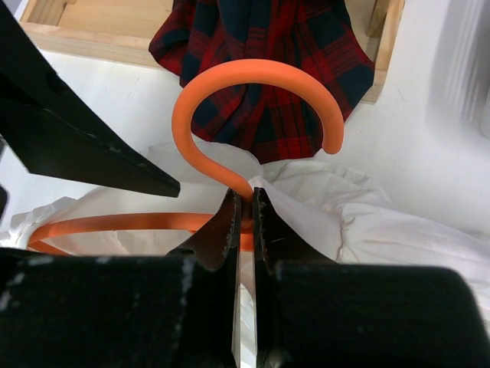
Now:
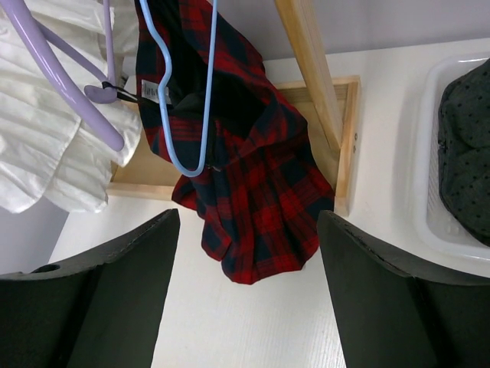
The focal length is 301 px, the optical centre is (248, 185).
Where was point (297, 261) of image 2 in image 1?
[310, 146]
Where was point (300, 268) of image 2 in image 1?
[312, 155]
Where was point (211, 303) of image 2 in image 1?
hidden
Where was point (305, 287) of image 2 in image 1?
[313, 178]
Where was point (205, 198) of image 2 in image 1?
[224, 14]
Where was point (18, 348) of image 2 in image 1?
on the gripper
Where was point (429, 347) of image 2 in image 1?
on the gripper
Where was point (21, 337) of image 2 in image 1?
on the gripper
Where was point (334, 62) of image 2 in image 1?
out of view
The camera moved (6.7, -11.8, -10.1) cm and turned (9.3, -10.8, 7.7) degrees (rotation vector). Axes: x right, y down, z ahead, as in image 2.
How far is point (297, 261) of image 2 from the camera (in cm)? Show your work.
Match in image 1: (310, 146)
Lens distortion: small
Corrected for the turn = (310, 146) rotated by (-9.3, 10.8, -7.7) degrees = (368, 182)
Disparity in y = 182 - 261 = -79 px
Pixels from centre = 182 - 185 = -3 px
Depth = (focal length * move down - pixels from centre * move ahead) / disparity = (301 * (-11.8) - (-3) * (-10.1)) / (-79) = (-3551.8 - 30.3) / (-79) = -3582.1 / (-79) = 45.3 cm
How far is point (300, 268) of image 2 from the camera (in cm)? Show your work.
Match in image 1: (312, 155)
Lens distortion: small
Corrected for the turn = (312, 155) rotated by (-9.3, 10.8, -7.7) degrees = (372, 191)
Disparity in y = 191 - 268 = -77 px
Pixels from centre = 191 - 185 = 6 px
Depth = (focal length * move down - pixels from centre * move ahead) / disparity = (301 * (-11.8) - 6 * (-10.1)) / (-77) = (-3551.8 - (-60.6)) / (-77) = -3491.2 / (-77) = 45.3 cm
